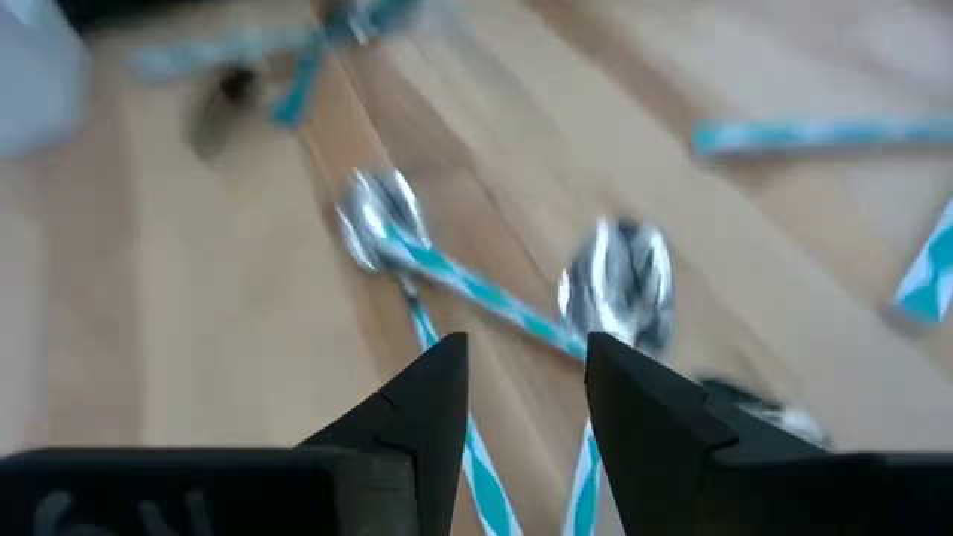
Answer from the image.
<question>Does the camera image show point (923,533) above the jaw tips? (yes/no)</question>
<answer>No.</answer>
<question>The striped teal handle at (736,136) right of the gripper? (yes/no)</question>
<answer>yes</answer>
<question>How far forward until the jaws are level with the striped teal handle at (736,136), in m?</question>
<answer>Around 0.134 m to go.</answer>
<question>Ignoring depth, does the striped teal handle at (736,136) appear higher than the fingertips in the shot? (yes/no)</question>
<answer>Yes.</answer>
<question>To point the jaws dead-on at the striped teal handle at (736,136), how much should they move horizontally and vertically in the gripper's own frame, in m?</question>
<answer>Move 0.106 m right and 0.035 m up.</answer>
